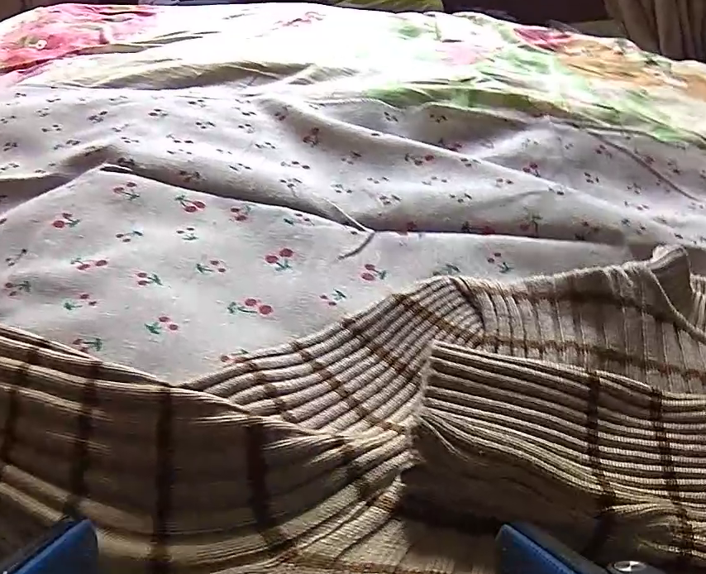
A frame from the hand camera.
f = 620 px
What distance separates the surface at (398, 259) from the camera?
A) 5.9 inches
B) 1.4 inches
C) 12.2 inches
D) 2.9 inches
C
Along the camera's depth axis, how much farther is the surface at (214, 74) than the surface at (430, 379)?
A) 13.0 inches
B) 25.9 inches
A
How far apart are the surface at (636, 86) and the surface at (486, 230) in real space, point to point?
A) 18.9 inches
B) 6.5 inches
C) 11.0 inches
A
The surface at (486, 230) and the surface at (636, 86): how much farther off is the second one?
A) 13.1 inches
B) 25.7 inches
A
Depth check: is the surface at (274, 255) in front of the surface at (651, 40) from the camera's point of view?
A) No
B) Yes
B
What is the true 3D distance from the surface at (430, 379) to the surface at (214, 74)?
A) 16.8 inches
B) 32.6 inches
A
What distance is there between the surface at (398, 259) and the surface at (651, 40)?
A) 70.1 inches
B) 16.3 inches
C) 33.8 inches
A
